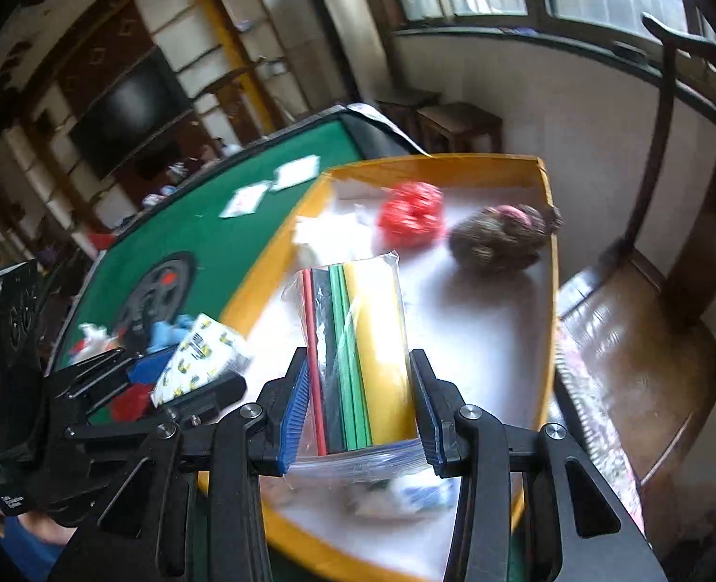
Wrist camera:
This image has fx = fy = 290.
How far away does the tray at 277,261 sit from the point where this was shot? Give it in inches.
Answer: The camera is 10.9 inches from the tray at 277,261.
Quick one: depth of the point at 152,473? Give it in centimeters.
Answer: The depth is 5.0 centimeters.
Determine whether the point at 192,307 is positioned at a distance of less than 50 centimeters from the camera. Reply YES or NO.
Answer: YES
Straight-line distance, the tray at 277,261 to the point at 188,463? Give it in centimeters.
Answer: ~23.0 centimeters
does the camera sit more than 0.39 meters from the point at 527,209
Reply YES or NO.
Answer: NO
